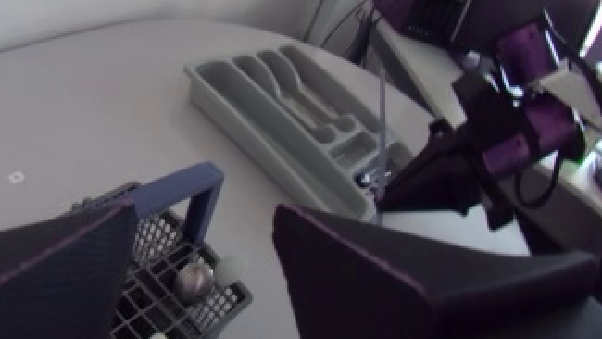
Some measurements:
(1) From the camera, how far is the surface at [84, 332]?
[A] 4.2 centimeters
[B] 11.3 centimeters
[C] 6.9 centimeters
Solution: C
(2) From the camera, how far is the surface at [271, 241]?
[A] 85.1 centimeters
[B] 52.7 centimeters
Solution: B
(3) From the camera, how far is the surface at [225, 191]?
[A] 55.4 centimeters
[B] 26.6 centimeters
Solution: A
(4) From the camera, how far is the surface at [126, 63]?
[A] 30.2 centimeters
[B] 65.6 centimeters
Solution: B
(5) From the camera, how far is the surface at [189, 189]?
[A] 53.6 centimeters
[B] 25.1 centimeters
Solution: B
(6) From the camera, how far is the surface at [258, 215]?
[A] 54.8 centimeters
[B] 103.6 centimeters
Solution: A
